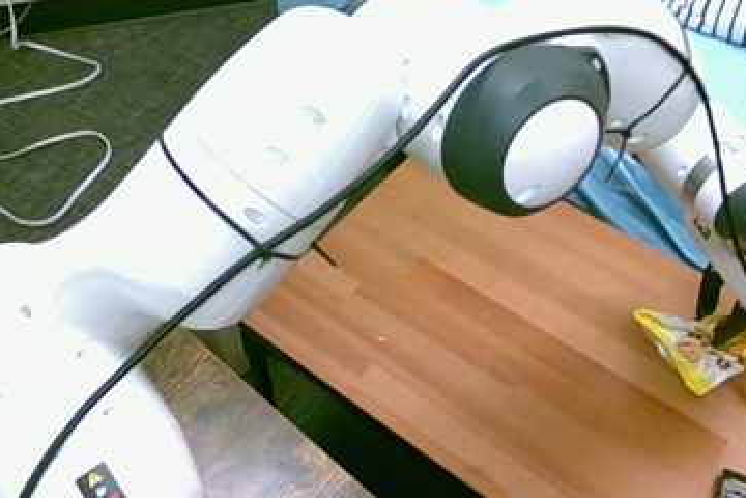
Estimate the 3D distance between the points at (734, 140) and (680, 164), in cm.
5.3
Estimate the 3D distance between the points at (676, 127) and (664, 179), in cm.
23.3
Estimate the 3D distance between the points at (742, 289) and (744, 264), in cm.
2.9
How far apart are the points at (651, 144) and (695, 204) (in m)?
0.210
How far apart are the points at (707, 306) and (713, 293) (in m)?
0.022
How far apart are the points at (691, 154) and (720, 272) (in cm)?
24.1
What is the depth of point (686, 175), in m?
0.779
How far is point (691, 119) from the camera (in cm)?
59.5
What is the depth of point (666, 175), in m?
0.804
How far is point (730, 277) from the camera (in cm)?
91.9
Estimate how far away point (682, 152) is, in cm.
78.4
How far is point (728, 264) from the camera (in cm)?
92.0
